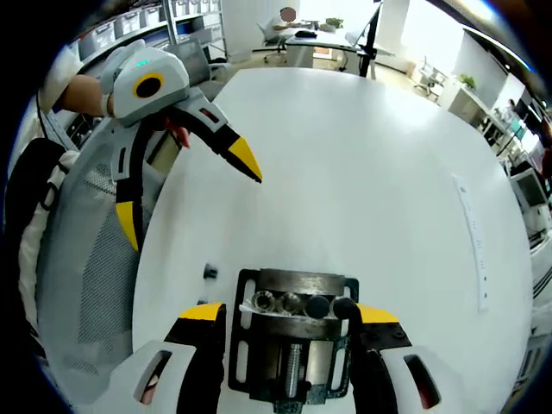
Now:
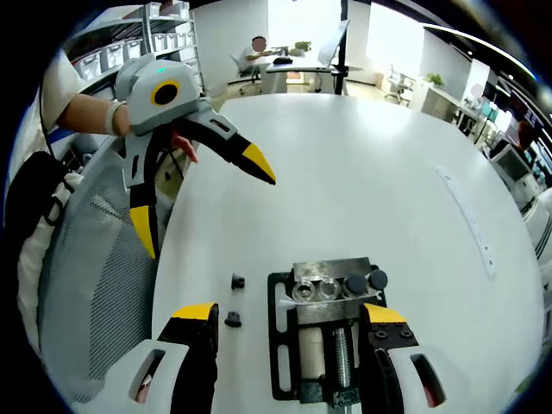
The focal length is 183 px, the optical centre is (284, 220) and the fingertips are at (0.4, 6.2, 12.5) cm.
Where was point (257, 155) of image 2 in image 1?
[244, 151]
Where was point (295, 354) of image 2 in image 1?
[253, 352]
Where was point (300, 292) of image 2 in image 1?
[259, 302]
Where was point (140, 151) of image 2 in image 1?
[127, 143]
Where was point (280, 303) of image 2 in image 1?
[241, 307]
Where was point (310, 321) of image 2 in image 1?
[267, 330]
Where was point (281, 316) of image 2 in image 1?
[246, 313]
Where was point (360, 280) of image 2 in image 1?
[323, 306]
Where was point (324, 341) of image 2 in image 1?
[280, 350]
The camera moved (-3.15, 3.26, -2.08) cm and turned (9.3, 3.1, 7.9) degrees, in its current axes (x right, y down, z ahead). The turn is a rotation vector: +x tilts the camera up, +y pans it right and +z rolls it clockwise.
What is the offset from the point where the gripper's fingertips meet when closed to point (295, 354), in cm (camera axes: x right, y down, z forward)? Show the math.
Same point in image 1: (253, 352)
Lens distortion: too large to triangulate
Depth ≈ 15.5 cm
Right of the camera ≈ 1.1 cm
Down from the camera ≈ 14.0 cm
Offset = (right, down, depth) − fingertips = (1.1, 14.0, 15.5) − (0.4, 6.2, 12.5) = (0.7, 7.8, 3.0) cm
Would closing now pinch that exact spot? no
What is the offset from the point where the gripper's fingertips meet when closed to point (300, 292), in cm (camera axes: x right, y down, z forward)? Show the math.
Same point in image 1: (259, 302)
Lens distortion: small
Corrected for the turn = (259, 302) rotated by (-9.3, -3.1, -7.9) degrees = (261, 345)
Disparity in y = 345 − 292 = 53 px
Pixels from centre = 345 − 220 = 125 px
Depth = (focal length × move down − pixels from centre × move ahead) / disparity = (183 × 3.26 − 125 × (-2.08)) / 53 = (596.58 − (-260)) / 53 = 856.58 / 53 = 16.2 cm
Right of the camera ≈ 1.5 cm
Down from the camera ≈ 6.8 cm
Offset = (right, down, depth) − fingertips = (1.5, 6.8, 16.2) − (0.4, 6.2, 12.5) = (1.1, 0.6, 3.7) cm
Would closing now pinch that exact spot? no
